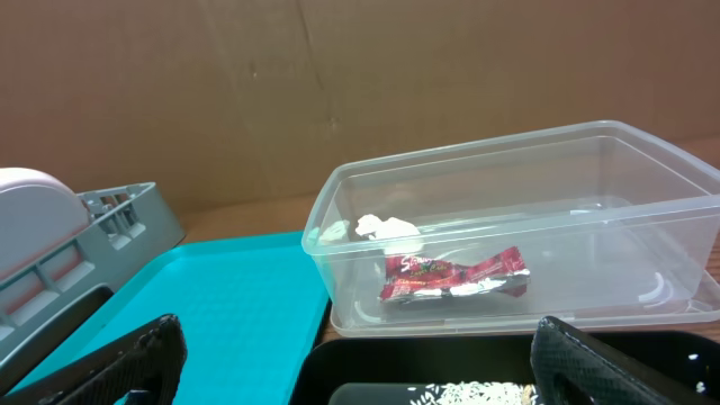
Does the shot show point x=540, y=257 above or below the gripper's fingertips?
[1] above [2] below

1

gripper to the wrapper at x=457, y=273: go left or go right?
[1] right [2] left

1

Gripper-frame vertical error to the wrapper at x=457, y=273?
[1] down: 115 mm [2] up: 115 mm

1

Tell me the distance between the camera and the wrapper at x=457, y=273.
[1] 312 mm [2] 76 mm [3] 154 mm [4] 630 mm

1

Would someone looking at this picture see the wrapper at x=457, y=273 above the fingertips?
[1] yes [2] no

1

